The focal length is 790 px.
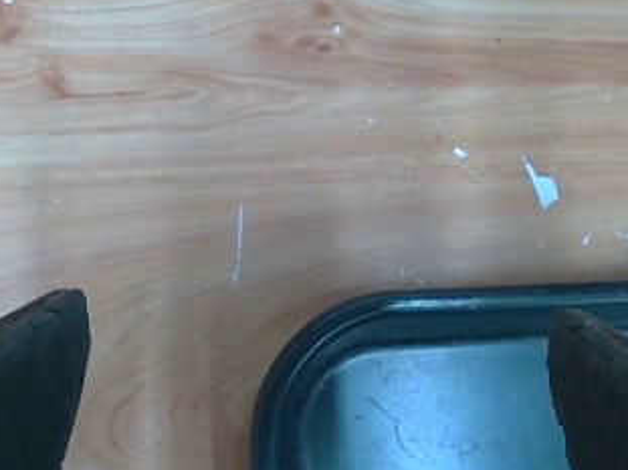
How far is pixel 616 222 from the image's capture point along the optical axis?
0.24 m

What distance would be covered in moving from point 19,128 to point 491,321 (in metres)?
0.14

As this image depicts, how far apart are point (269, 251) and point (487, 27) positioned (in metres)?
0.10

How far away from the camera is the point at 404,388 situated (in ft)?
0.73

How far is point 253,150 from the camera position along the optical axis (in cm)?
22.3

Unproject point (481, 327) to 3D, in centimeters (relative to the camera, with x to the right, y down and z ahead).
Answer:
(4.7, 2.6, 22.0)

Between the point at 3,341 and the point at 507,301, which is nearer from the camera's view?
the point at 3,341

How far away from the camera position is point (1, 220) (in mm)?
209

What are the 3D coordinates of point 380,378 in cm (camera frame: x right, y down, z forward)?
(1.9, 4.0, 22.3)

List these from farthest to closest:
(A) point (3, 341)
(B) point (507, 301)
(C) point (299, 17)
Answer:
(C) point (299, 17), (B) point (507, 301), (A) point (3, 341)

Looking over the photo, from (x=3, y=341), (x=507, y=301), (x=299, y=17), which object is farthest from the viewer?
(x=299, y=17)

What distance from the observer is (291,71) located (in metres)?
0.23

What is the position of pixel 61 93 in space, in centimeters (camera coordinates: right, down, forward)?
(-6.9, -3.9, 21.5)

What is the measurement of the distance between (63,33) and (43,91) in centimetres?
1.7

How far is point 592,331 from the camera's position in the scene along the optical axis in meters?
0.13

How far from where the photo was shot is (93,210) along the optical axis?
0.703ft

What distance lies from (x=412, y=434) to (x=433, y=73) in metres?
0.11

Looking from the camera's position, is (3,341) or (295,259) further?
(295,259)

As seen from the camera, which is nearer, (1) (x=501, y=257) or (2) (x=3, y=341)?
(2) (x=3, y=341)

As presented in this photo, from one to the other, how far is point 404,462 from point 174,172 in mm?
104

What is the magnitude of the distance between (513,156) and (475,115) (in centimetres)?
1.7

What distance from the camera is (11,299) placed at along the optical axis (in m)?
0.21

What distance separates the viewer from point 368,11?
9.18 inches
